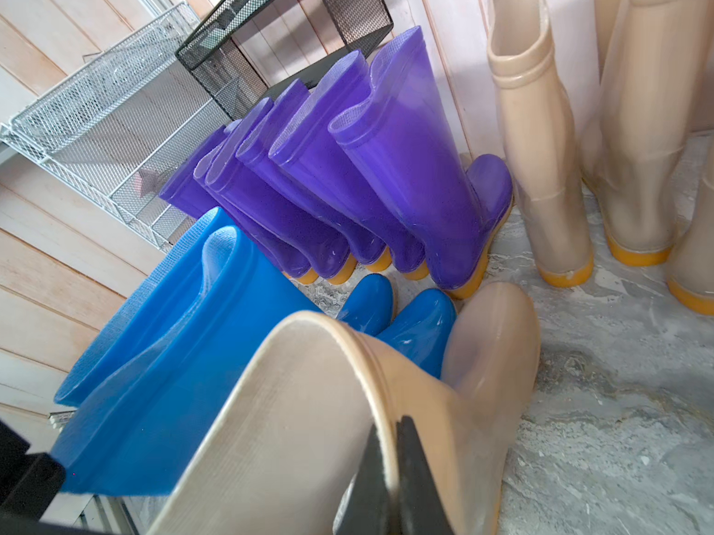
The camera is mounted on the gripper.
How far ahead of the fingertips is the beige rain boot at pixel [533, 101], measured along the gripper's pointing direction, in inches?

6 inches.

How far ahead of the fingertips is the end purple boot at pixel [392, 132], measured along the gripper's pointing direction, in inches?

8 inches.

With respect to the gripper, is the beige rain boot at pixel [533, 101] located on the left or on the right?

Right.

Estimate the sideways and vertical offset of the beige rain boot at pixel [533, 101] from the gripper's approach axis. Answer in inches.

Right 3 inches; up 3 inches.

